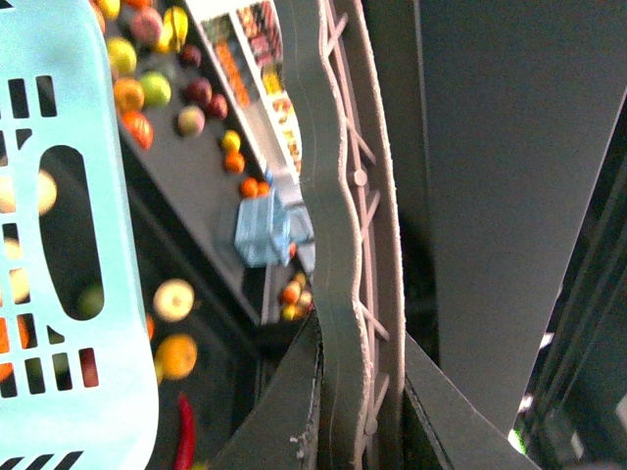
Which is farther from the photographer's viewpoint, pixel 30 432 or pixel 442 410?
pixel 30 432

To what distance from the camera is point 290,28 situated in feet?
0.245

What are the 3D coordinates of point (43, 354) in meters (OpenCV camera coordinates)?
(-0.169, 0.073, 0.243)

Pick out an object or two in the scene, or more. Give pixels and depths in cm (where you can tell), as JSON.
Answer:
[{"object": "pale-blue basket", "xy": [59, 197]}, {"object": "grey basket handle", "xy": [343, 197], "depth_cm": 7.0}]

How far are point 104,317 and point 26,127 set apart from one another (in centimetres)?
12.3

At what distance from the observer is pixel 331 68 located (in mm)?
75

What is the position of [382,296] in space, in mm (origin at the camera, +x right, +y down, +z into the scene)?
(13, 11, 74)

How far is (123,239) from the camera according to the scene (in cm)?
24.1

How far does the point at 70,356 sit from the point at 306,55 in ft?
0.828

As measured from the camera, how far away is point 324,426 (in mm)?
71

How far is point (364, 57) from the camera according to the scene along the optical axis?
76mm

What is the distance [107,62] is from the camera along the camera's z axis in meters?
0.237

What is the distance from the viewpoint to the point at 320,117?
72 mm

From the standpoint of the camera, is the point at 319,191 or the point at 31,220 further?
the point at 31,220

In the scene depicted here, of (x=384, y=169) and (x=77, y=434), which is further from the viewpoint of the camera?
(x=77, y=434)

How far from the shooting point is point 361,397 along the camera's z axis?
2.60 inches
